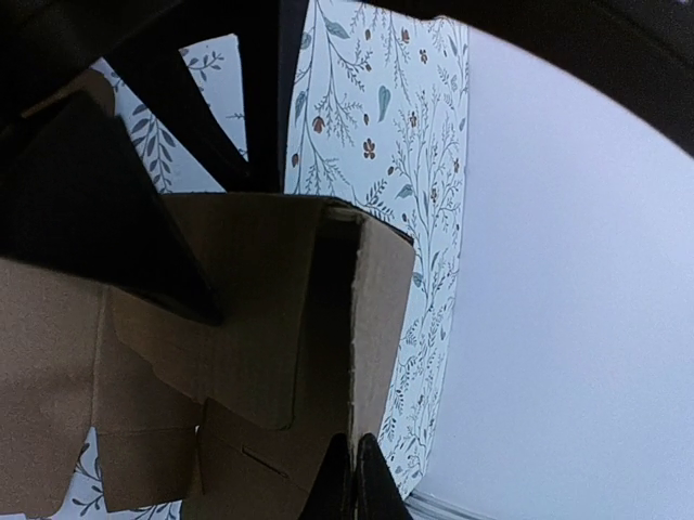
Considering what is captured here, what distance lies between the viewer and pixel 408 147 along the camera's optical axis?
0.33 metres

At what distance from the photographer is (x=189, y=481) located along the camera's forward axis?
0.16 meters

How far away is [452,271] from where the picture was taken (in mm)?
465

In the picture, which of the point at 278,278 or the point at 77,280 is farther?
the point at 77,280

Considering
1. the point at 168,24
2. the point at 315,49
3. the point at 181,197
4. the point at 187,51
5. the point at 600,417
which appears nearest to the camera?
the point at 168,24

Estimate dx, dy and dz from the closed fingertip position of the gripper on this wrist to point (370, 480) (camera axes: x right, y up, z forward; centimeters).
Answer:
(0.3, 0.6, -2.5)

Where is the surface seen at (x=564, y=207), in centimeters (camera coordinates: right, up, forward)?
(26.0, 6.1, 39.3)

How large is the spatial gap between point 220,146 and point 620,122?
1.456 feet

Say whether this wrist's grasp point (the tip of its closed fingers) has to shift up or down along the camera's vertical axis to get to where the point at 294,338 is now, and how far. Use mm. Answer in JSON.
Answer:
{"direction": "up", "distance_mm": 34}

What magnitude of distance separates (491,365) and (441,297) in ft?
0.43

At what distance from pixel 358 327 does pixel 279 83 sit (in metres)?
0.06

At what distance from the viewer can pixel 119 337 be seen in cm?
13.4

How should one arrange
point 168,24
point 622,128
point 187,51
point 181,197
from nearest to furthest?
point 168,24
point 181,197
point 187,51
point 622,128

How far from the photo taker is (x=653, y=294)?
33.4 centimetres

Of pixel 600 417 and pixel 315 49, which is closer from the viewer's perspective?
pixel 315 49

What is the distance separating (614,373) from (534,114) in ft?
1.12

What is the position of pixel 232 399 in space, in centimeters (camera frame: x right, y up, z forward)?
(-3.2, -3.8, 9.2)

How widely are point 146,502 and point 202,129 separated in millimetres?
179

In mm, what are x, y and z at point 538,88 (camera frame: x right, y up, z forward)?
(237, 212, 388)

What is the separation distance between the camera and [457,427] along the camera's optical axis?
508mm

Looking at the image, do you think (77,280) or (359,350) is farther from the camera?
(77,280)

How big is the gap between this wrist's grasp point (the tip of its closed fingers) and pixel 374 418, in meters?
0.01

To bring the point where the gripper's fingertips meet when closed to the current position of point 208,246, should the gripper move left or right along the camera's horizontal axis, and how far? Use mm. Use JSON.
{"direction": "left", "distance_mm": 41}

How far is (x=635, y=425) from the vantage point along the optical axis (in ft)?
1.14

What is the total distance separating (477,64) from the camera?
42.8 cm

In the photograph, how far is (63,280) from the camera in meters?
0.12

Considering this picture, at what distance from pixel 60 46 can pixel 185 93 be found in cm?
7.7
